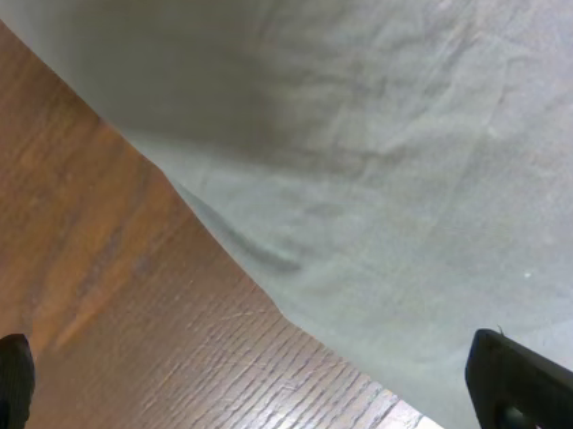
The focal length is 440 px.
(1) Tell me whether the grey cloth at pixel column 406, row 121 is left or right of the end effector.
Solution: I'm going with right.
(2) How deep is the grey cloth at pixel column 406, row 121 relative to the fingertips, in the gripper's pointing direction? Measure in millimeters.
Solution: Around 112mm to go.
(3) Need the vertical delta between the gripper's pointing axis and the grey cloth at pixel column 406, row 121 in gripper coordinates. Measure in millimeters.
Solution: Moving 27mm up aligns it.
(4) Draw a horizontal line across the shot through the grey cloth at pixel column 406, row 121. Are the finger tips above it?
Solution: No.
